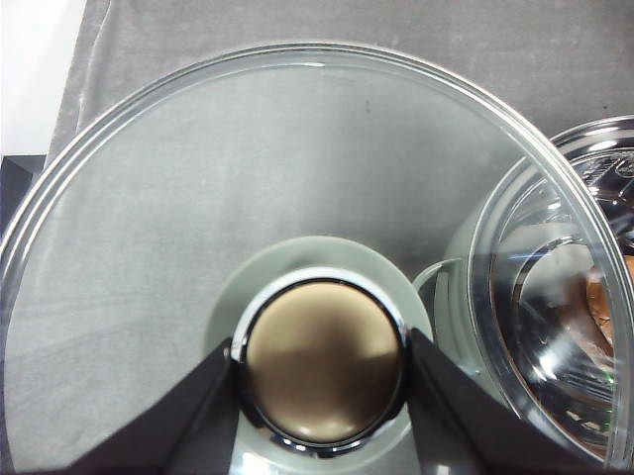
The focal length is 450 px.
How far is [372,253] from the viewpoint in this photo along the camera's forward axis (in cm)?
13.5

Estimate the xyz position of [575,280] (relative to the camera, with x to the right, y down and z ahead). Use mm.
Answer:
(201, 36, 371)

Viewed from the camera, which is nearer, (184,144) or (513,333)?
(513,333)

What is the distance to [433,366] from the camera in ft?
0.339

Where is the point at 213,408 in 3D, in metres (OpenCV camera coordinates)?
(-0.025, 0.036, 0.096)

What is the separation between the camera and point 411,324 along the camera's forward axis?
131 millimetres

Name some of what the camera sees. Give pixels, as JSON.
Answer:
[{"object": "clear glass lid", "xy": [198, 198]}]

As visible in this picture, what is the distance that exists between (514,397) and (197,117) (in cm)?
42.0

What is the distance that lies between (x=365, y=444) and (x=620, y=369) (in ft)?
0.404

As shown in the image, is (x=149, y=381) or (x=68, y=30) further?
(x=68, y=30)

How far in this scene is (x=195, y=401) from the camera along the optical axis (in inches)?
3.51

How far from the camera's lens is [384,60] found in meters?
0.179

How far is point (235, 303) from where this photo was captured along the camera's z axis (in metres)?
0.128

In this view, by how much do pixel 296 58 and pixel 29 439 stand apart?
0.428m

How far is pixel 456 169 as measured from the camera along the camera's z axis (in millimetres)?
456

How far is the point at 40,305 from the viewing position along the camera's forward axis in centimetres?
44.8

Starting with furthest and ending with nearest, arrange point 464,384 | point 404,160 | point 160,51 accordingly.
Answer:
point 160,51 > point 404,160 > point 464,384

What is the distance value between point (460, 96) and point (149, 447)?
162mm
